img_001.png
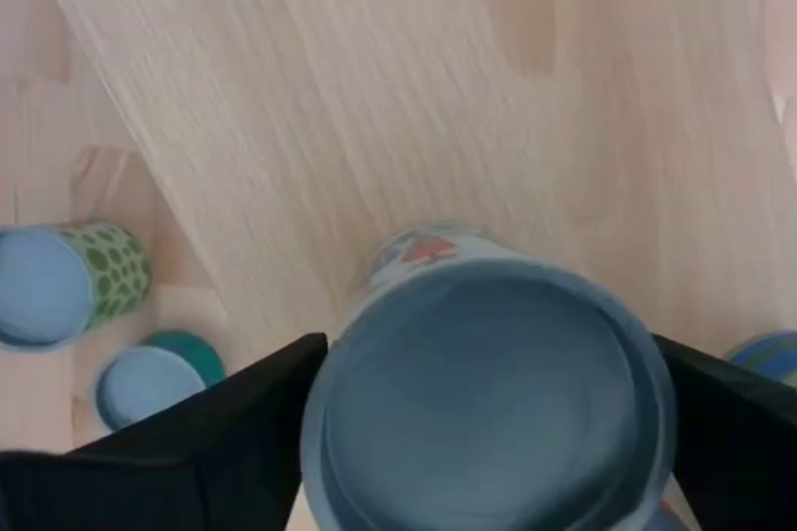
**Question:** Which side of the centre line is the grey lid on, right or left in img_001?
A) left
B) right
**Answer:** A

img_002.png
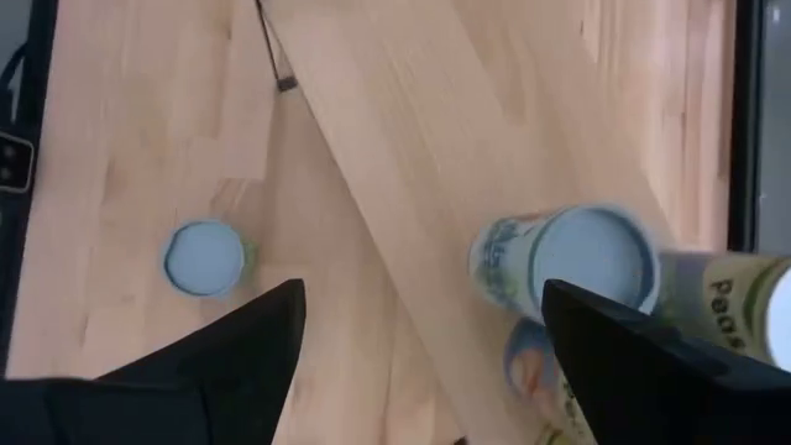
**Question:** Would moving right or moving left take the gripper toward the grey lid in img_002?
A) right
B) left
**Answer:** B

